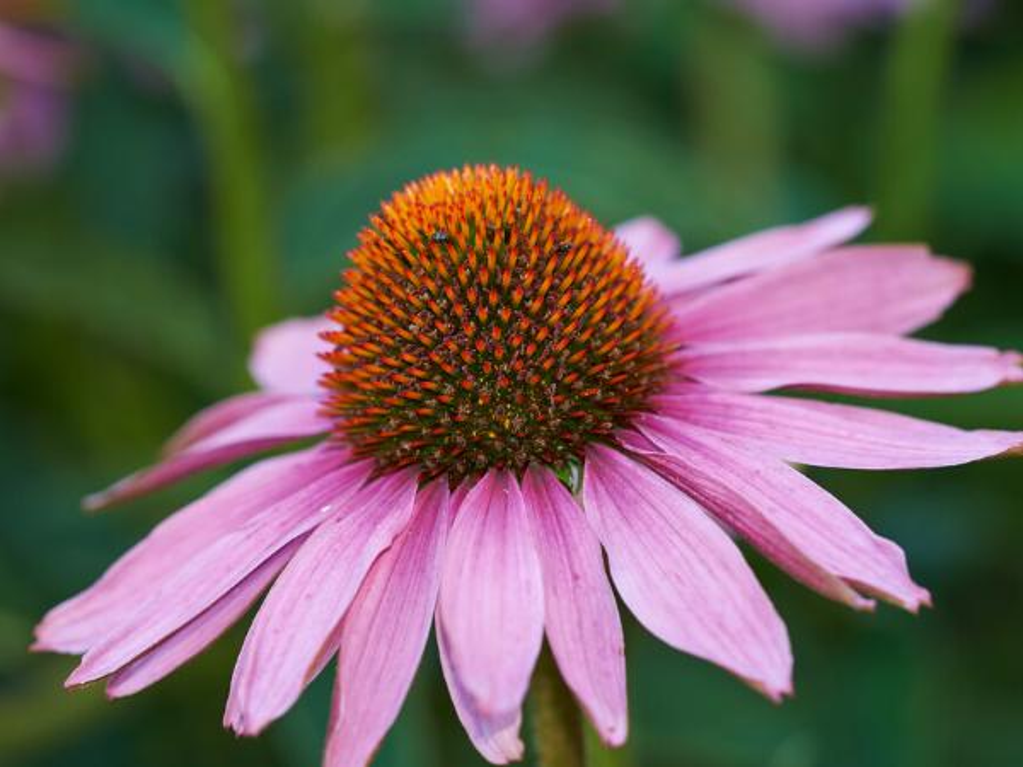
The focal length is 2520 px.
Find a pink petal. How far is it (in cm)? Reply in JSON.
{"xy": [851, 363], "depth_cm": 23.2}
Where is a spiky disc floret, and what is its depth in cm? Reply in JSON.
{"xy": [488, 329], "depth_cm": 23.9}
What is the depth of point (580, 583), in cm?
20.8
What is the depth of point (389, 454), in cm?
23.8
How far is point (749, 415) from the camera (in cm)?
22.7
